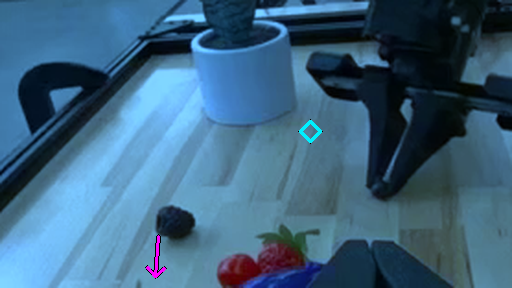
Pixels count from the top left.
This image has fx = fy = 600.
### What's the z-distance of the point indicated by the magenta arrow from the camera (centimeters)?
Around 38.0 centimeters.

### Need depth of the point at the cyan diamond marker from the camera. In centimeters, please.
Around 51.7 centimeters.

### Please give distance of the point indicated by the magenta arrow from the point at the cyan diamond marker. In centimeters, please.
Around 19.9 centimeters.

